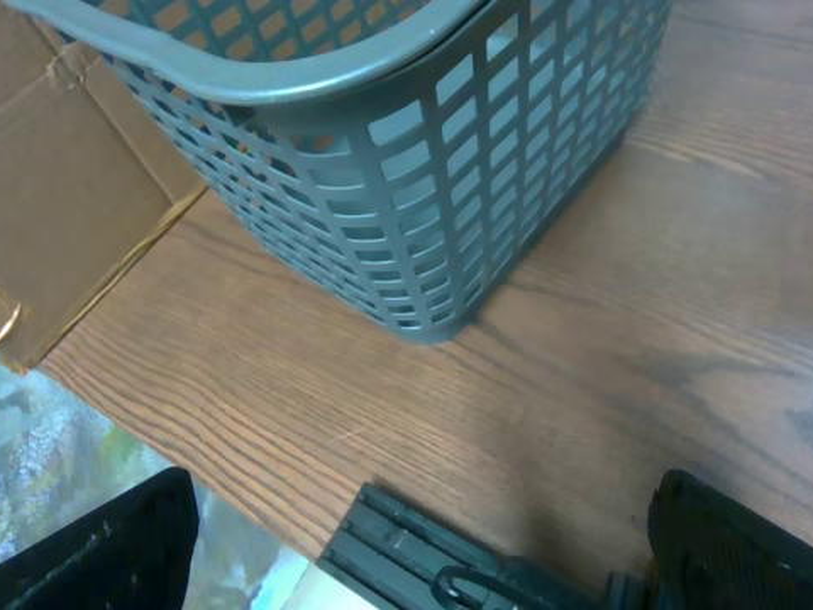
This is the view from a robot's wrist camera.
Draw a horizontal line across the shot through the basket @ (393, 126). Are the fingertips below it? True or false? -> True
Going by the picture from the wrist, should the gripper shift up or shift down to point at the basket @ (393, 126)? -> Up
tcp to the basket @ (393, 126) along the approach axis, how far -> 0.172 m
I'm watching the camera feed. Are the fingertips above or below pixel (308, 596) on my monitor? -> Above
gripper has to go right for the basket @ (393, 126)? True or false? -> False
